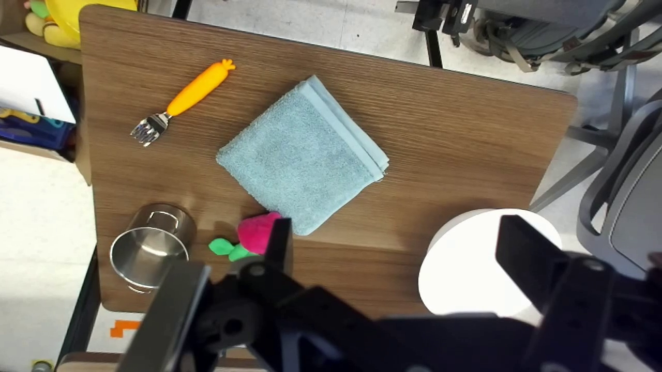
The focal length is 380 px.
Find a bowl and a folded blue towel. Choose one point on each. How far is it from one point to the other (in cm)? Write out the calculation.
Bowl: pixel (460, 273), depth ≈ 60.0 cm
Folded blue towel: pixel (303, 155), depth ≈ 49.1 cm
Gap in the image plane ≈ 29.9 cm
Depth gap = 60.0 - 49.1 = 10.9 cm
Total distance = √(gap in the image plane² + depth gap²) = √(29.9² + 10.9²) = 31.8 cm
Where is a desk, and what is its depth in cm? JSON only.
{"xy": [466, 134], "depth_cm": 52.1}
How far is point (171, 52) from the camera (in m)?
0.44
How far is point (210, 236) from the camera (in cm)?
55.9
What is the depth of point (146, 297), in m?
0.61
